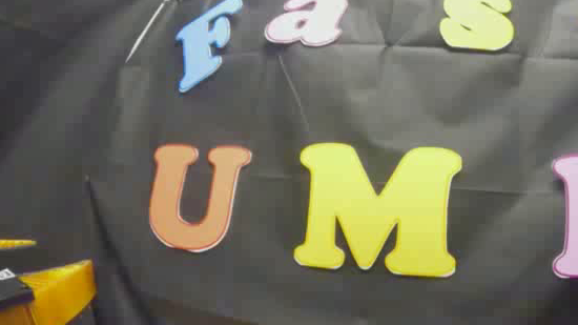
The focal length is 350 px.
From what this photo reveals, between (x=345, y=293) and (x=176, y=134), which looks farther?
(x=176, y=134)

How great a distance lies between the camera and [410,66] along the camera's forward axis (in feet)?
2.600

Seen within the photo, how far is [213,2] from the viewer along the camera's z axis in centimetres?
106.1

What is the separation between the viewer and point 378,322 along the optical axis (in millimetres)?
652

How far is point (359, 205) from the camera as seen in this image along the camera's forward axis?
739 mm

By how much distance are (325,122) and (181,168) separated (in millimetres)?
409

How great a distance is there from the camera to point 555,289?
1.674 feet

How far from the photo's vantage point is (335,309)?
2.290ft

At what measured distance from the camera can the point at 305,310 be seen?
723 millimetres

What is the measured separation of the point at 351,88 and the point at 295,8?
405mm

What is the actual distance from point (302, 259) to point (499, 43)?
2.534 feet

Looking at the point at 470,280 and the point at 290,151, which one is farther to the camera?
the point at 290,151

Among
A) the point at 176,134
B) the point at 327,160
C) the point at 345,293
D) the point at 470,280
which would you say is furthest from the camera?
the point at 176,134

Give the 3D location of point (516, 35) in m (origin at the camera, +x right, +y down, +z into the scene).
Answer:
(0.537, -0.411, 0.708)

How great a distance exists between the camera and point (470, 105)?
70.7 centimetres

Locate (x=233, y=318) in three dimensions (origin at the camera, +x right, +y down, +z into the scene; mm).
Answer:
(-162, 411, 771)

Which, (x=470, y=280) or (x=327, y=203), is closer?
(x=470, y=280)

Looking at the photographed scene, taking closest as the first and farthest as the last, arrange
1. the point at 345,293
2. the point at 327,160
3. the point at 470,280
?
the point at 470,280 < the point at 345,293 < the point at 327,160

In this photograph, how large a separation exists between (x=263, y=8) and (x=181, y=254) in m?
0.830

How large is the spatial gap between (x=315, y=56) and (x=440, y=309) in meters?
0.767

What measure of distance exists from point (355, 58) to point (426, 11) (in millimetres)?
252

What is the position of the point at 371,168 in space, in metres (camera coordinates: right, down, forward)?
(0.182, 0.014, 0.753)

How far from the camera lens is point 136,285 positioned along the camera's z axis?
0.892 metres
